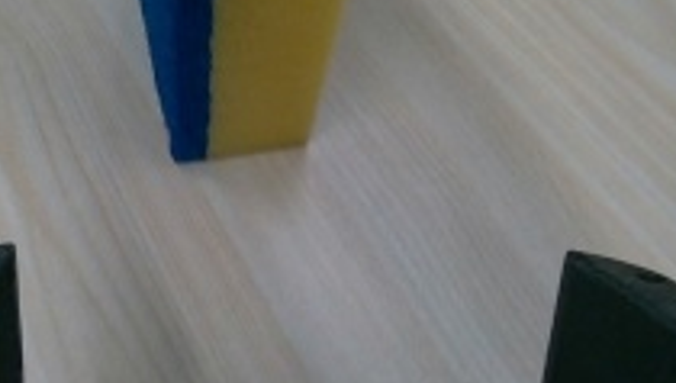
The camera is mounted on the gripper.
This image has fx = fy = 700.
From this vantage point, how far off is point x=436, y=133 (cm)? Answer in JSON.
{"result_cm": 18}
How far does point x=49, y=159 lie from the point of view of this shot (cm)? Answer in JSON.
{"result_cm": 16}
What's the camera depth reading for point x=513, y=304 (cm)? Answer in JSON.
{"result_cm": 17}
